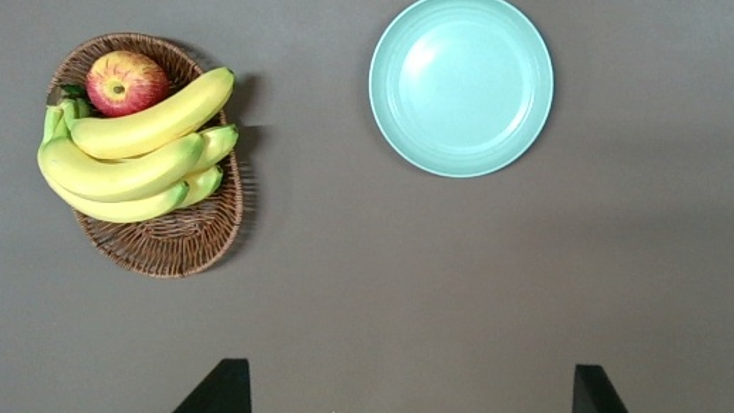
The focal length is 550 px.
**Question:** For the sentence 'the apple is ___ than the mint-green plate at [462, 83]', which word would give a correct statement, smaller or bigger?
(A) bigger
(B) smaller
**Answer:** (B)

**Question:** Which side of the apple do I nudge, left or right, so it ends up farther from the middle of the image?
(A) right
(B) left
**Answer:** (A)

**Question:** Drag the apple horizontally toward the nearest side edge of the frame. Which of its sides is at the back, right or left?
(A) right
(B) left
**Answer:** (A)

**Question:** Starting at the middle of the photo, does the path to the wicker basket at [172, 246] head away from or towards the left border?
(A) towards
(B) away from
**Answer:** (A)

